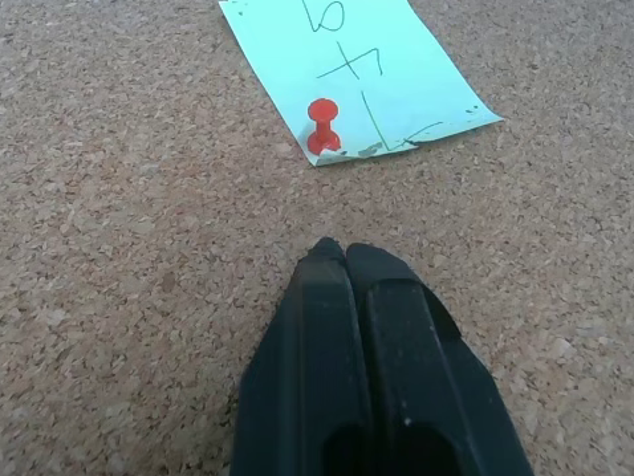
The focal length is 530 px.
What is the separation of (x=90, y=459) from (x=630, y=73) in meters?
0.171

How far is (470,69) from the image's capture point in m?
0.150

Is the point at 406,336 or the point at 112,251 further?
the point at 112,251

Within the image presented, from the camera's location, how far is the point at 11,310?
96 mm

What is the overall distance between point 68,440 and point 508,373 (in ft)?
0.254

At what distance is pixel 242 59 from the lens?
14.4 cm

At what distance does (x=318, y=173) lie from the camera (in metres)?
0.122

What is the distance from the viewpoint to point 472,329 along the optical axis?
0.337 feet

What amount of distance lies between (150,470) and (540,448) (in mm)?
65

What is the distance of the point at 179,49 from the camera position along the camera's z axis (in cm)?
14.4

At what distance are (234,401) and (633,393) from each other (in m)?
0.073

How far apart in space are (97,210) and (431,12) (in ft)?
0.395

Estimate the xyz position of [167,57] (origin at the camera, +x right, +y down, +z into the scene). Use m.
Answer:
(-0.041, -0.050, 0.142)

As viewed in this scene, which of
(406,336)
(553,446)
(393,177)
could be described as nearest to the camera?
(406,336)

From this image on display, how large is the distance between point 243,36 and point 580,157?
97 millimetres

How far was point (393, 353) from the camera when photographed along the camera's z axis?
6.7cm

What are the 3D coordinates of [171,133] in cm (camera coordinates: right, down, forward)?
(-3.5, -2.6, 12.5)

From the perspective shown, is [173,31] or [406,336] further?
[173,31]

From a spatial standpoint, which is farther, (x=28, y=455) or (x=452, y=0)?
(x=452, y=0)

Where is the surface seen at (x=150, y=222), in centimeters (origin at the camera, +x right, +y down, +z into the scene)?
(-3.5, -0.3, 11.0)

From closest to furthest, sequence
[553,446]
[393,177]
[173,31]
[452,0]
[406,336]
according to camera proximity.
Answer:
1. [406,336]
2. [553,446]
3. [393,177]
4. [173,31]
5. [452,0]

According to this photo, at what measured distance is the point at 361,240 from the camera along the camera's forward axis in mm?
112

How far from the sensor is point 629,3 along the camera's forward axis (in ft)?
0.586
